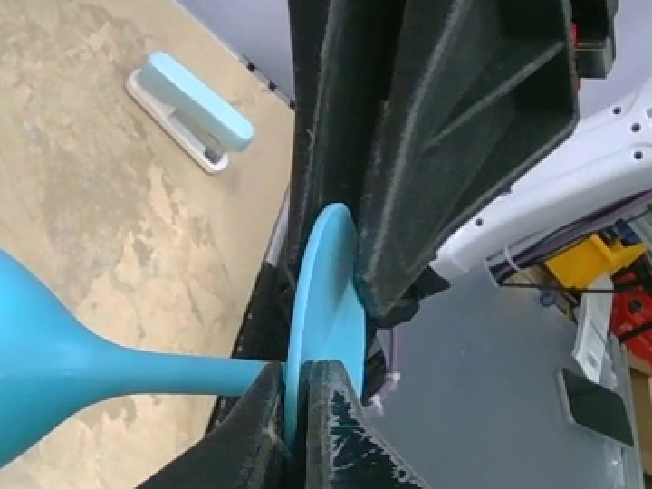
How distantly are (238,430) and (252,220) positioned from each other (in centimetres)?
57.0

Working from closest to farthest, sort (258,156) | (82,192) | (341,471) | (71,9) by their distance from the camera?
(341,471), (82,192), (71,9), (258,156)

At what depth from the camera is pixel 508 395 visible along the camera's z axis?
81.8 cm

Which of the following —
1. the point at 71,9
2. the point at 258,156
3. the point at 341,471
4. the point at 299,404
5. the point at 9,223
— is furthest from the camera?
the point at 258,156

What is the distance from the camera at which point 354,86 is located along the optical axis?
17.4cm

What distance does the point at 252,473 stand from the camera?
0.299ft

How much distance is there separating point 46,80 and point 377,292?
48.5 cm

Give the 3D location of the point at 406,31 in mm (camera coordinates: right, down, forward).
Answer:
(17, -44, 162)

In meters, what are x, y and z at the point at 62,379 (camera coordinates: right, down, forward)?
(-0.056, 0.029, 0.166)

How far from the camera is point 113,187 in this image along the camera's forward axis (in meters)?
0.577

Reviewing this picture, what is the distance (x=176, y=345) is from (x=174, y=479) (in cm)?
47.3

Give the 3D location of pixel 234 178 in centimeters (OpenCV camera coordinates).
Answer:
(-7.9, -5.7, 67.9)

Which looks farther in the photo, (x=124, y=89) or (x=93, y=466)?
(x=124, y=89)

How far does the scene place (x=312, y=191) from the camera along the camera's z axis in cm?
17.2

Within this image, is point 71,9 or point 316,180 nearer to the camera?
point 316,180

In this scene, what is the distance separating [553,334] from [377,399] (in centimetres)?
38.3

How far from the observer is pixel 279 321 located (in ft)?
2.055

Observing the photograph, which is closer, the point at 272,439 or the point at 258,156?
the point at 272,439

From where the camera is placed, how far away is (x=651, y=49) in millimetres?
747

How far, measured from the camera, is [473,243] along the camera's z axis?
20.64 inches

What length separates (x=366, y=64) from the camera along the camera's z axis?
0.574 feet

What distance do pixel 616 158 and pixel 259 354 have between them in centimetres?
29.3

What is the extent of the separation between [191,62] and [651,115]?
1.333 feet
